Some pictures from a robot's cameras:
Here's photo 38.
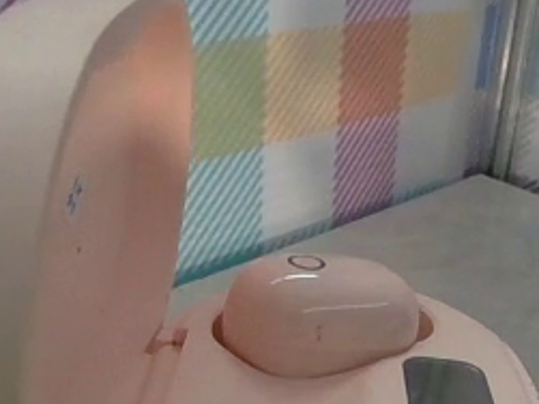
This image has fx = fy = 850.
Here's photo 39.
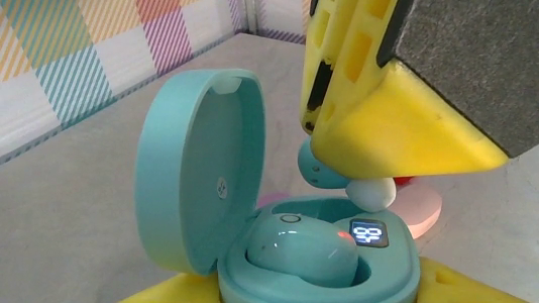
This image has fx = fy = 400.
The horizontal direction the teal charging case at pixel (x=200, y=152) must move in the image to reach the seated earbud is right.
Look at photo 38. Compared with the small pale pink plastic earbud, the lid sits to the left in the photo.
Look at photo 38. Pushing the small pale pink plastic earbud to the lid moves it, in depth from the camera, closer
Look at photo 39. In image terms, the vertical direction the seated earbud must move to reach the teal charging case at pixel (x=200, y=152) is up.
